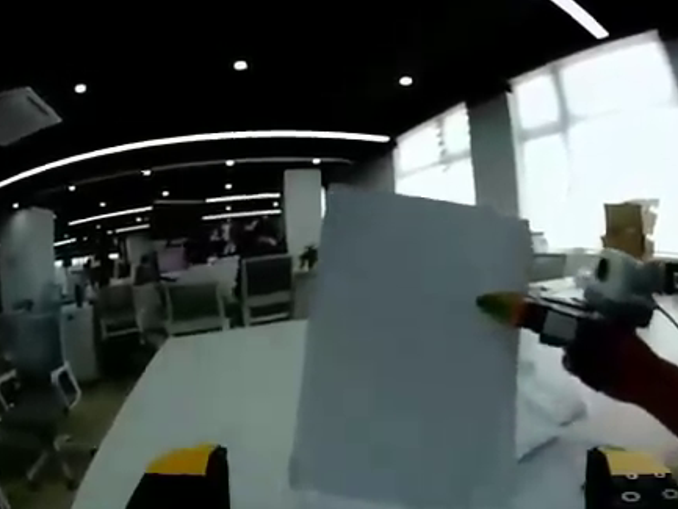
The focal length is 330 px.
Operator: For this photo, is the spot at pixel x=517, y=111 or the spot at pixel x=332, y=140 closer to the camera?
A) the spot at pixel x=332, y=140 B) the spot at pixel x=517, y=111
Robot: B)
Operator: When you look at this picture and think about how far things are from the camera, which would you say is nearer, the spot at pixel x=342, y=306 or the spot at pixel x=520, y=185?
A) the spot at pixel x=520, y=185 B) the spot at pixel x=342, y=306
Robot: B)
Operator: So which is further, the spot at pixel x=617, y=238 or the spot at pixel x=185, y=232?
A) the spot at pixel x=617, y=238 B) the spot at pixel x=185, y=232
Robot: B)
